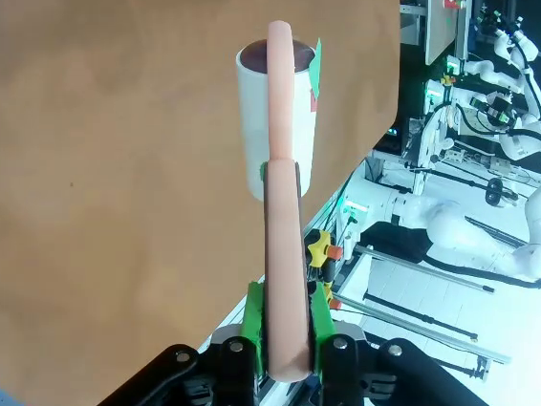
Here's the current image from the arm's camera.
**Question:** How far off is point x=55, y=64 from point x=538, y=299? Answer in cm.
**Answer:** 408.4 centimetres.

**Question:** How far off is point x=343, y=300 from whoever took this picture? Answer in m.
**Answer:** 1.229 metres.

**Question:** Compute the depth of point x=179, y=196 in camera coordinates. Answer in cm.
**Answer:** 40.2 centimetres.

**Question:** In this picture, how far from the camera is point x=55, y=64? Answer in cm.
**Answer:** 23.4 centimetres.

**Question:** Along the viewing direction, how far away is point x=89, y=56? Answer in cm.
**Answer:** 25.7 centimetres.

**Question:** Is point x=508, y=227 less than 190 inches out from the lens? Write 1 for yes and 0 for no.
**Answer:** 1

